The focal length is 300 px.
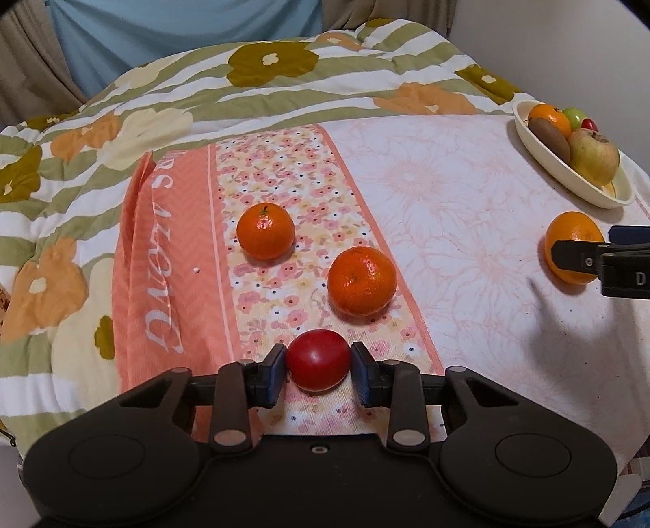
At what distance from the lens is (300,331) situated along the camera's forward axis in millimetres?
175

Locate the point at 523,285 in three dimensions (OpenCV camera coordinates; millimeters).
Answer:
(149, 2, 187)

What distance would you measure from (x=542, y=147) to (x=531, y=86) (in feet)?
3.382

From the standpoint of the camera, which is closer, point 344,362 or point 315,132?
point 344,362

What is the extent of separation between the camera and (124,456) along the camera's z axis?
0.155 ft

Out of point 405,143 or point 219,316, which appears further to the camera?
point 405,143

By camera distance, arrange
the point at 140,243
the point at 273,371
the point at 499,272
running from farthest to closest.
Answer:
the point at 499,272
the point at 140,243
the point at 273,371

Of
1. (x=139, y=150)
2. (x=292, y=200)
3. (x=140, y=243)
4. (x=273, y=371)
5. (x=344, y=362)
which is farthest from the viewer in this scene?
(x=139, y=150)

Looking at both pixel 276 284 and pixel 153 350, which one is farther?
pixel 276 284

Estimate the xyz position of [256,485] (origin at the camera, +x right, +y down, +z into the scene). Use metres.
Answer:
(-0.012, 0.040, 0.049)

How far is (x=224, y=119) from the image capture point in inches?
23.17

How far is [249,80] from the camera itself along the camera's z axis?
2.206ft

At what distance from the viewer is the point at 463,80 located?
0.664 metres

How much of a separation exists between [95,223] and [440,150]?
2.052 ft

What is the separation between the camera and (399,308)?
18.2cm

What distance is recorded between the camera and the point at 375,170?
0.242 meters

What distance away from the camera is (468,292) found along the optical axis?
18.6 centimetres

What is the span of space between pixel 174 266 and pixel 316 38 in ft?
3.768

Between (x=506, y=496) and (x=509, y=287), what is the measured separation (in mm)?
184

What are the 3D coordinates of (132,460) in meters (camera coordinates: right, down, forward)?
(-0.040, 0.038, 0.047)

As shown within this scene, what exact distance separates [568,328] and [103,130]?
3.215 ft

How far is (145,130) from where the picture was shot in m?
0.592

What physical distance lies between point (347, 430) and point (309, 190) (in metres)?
0.174
